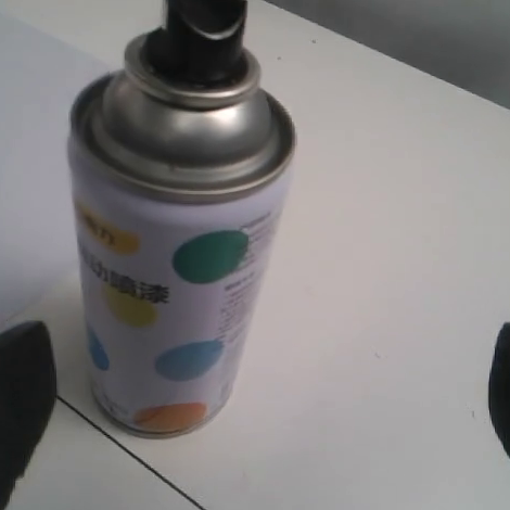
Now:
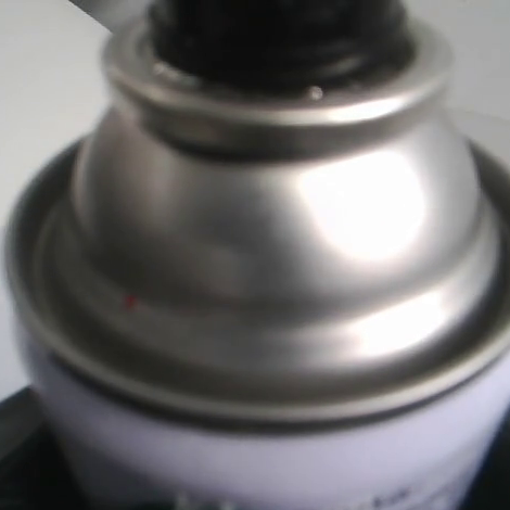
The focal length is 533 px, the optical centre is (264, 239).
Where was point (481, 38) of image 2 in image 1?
out of view
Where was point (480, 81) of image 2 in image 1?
out of view
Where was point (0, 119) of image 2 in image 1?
out of view
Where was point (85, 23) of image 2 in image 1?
out of view
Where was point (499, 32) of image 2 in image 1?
out of view
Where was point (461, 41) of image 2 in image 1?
out of view
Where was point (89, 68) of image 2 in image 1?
out of view
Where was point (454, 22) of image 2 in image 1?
out of view
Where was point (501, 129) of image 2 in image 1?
out of view
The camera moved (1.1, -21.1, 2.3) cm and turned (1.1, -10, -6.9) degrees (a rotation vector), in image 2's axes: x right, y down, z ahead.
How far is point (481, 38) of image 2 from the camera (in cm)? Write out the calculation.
Match in image 1: out of view, so can't triangulate
Depth by eye ≈ 40.4 cm
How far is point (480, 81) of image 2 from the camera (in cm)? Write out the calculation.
Match in image 1: out of view, so can't triangulate
Depth by eye ≈ 42.0 cm
